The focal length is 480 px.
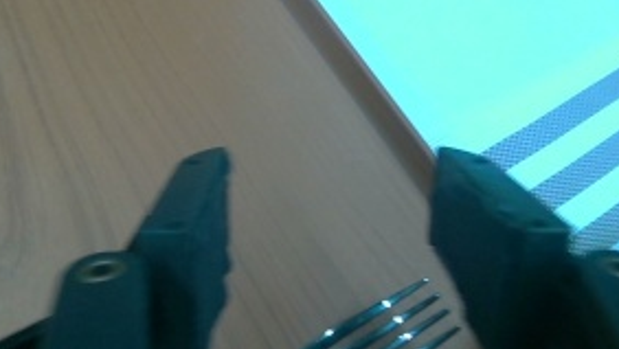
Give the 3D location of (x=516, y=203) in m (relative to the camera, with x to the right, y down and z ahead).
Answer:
(0.033, 0.005, 0.079)

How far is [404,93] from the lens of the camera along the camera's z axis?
0.208 meters

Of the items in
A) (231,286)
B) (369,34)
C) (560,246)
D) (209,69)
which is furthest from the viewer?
(369,34)

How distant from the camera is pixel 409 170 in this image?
7.50 inches

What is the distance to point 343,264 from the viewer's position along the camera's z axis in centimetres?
17.5

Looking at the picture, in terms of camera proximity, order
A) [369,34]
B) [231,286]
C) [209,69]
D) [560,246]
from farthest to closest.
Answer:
[369,34], [209,69], [231,286], [560,246]

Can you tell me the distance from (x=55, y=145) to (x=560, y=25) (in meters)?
0.235

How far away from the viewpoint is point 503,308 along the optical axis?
75 mm

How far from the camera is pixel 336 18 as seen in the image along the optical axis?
0.218 meters

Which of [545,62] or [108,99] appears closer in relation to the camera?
[108,99]

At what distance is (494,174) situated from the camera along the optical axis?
0.088 meters

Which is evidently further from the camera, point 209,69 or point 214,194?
point 209,69

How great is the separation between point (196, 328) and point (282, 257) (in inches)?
3.94

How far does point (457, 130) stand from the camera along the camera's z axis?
0.673ft

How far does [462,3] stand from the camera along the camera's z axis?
23.2cm

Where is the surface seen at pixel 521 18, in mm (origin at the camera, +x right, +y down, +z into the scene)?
(103, -76, 233)

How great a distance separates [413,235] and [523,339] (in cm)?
10.6

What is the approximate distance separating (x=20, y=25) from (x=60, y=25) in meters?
0.016

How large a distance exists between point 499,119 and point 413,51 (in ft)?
0.158

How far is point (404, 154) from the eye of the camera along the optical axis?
0.629 ft

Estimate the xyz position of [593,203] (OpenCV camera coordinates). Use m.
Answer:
(0.116, 0.011, 0.200)

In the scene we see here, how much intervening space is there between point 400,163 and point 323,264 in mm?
51

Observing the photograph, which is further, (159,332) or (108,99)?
(108,99)
